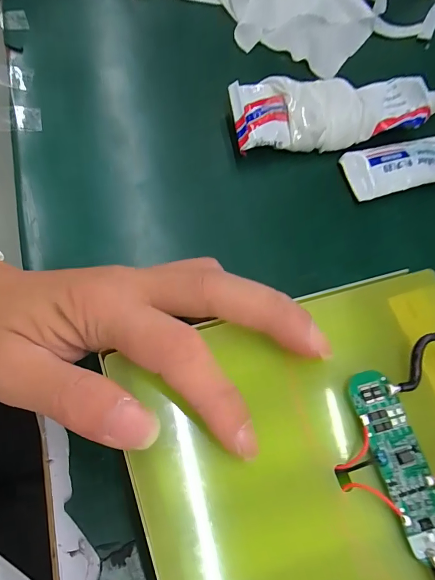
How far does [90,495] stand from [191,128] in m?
0.243

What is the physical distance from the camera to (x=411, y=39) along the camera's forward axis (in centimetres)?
36.1

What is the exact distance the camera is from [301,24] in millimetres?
334

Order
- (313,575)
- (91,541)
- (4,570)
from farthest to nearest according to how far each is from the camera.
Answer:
(4,570) → (91,541) → (313,575)

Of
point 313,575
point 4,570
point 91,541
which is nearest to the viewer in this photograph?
point 313,575

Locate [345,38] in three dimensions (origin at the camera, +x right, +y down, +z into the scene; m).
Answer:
(0.089, -0.181, 0.344)

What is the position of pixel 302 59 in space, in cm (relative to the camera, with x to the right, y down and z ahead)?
(5.5, -16.2, 32.7)

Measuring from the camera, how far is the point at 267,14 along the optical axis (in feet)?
1.104

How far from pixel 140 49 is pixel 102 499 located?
0.304 meters

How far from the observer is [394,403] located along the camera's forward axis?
14.7 centimetres

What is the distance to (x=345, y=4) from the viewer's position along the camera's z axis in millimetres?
352

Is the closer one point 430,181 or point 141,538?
point 141,538

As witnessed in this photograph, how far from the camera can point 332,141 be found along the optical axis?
28.9 centimetres

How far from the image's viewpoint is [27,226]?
23.1 centimetres

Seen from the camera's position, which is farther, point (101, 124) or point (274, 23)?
point (274, 23)

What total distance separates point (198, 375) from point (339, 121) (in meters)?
0.229

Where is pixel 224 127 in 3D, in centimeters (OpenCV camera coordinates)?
(0.0, -10.6, 28.8)

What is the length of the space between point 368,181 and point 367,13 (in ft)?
0.515

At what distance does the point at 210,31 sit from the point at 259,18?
1.54 inches

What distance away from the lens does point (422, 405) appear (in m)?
0.155

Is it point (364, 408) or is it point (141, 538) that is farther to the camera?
point (141, 538)

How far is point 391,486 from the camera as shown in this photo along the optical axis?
0.134 metres

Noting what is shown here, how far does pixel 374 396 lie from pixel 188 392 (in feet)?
0.235
